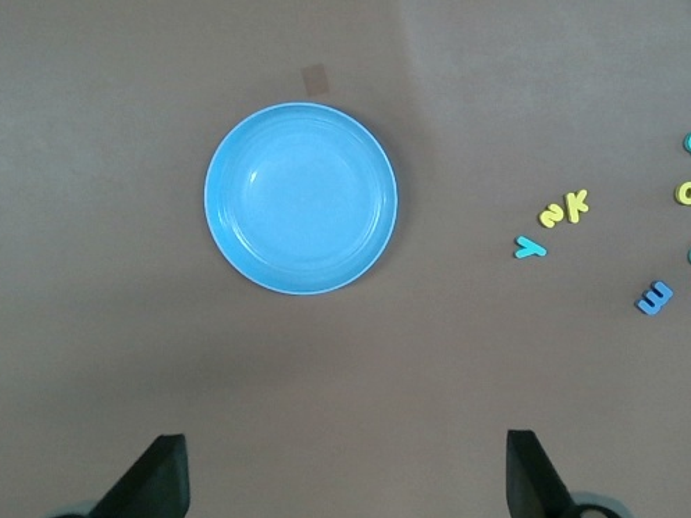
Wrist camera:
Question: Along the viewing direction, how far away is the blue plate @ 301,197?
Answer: The camera is 0.575 meters from the blue plate @ 301,197.

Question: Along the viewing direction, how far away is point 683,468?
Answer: The camera is 0.615 meters from point 683,468.

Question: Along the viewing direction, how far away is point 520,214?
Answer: The camera is 0.571 meters from point 520,214.

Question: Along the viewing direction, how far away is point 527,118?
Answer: The camera is 0.552 meters from point 527,118.

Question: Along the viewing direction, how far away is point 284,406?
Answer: The camera is 0.624 meters from point 284,406.

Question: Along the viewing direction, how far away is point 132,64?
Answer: The camera is 0.562 meters from point 132,64.

